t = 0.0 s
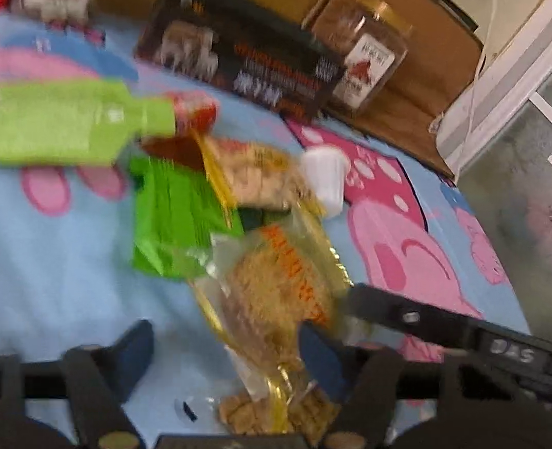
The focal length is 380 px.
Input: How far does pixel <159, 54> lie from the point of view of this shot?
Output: 31.4 centimeters
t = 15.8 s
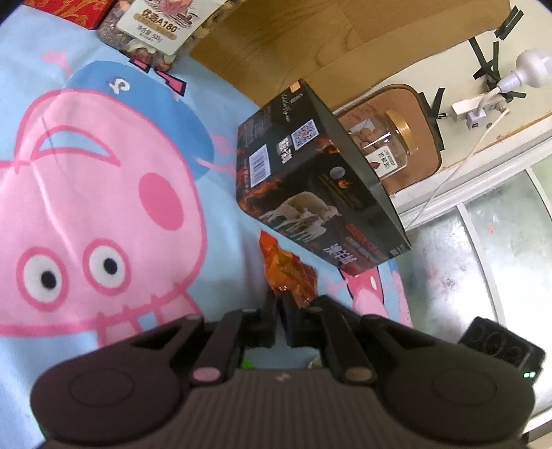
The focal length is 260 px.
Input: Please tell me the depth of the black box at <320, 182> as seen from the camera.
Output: 17.4 centimeters
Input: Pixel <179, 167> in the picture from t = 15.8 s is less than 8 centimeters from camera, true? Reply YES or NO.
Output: NO
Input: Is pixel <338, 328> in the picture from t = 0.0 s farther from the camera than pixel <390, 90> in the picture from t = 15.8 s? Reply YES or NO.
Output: NO
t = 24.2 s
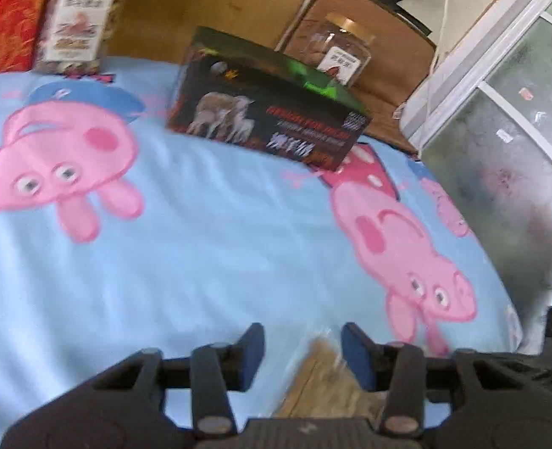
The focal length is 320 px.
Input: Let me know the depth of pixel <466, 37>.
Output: 55.8 centimeters
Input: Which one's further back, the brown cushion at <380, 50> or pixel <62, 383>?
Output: The brown cushion at <380, 50>
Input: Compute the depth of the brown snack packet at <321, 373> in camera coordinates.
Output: 17.3 centimeters
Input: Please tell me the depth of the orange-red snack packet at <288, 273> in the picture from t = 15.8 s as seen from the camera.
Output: 16.2 centimeters
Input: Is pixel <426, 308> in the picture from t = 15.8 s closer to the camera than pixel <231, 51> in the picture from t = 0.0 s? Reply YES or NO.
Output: NO
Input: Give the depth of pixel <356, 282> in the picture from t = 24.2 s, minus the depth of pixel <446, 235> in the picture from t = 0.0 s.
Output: -19.1 centimeters
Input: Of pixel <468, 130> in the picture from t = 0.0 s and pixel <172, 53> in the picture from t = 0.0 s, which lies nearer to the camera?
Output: Pixel <172, 53> in the picture from t = 0.0 s
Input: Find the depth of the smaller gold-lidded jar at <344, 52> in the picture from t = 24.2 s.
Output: 42.7 centimeters
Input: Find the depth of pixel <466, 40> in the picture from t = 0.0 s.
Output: 57.4 centimeters
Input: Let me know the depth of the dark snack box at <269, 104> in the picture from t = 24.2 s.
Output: 27.8 centimeters
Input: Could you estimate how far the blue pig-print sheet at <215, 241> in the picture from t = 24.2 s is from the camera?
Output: 21.0 centimeters
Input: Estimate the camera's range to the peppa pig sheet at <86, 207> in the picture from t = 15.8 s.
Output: 8.9 centimeters
